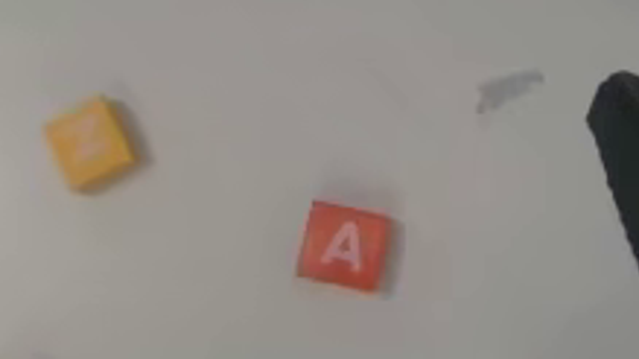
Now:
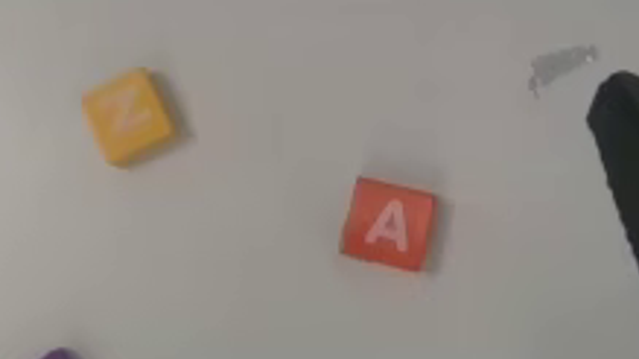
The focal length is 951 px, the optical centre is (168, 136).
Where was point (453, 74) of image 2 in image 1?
[405, 99]
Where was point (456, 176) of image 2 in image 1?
[409, 198]
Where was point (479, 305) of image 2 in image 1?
[433, 323]
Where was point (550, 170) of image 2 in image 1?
[499, 191]
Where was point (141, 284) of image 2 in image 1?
[104, 307]
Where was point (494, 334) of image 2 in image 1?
[447, 351]
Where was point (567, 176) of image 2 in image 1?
[515, 197]
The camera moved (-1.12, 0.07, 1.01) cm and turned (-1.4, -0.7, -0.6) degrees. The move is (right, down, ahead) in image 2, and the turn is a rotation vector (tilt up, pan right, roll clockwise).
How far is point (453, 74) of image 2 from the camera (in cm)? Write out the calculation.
Match in image 1: (405, 99)
Lens distortion: small
Corrected for the turn = (405, 99) rotated by (1.4, 0.7, 0.6) degrees = (418, 78)
Parallax in x = 418 − 453 = -35 px
Pixels from centre = 418 − 168 = 250 px
Depth = (focal length × move right − pixels from centre × move ahead) ÷ parallax = (951 × (-1.12) − 250 × 1.01) ÷ (-35) = (-1065.12 − 252.5) ÷ (-35) = -1317.62 ÷ (-35) = 37.6 cm
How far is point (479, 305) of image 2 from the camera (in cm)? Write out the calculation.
Match in image 1: (433, 323)
Lens distortion: small
Corrected for the turn = (433, 323) rotated by (1.4, 0.7, 0.6) degrees = (442, 302)
Parallax in x = 442 − 479 = -37 px
Pixels from centre = 442 − 168 = 274 px
Depth = (focal length × move right − pixels from centre × move ahead) ÷ parallax = (951 × (-1.12) − 274 × 1.01) ÷ (-37) = (-1065.12 − 276.74) ÷ (-37) = -1341.86 ÷ (-37) = 36.3 cm
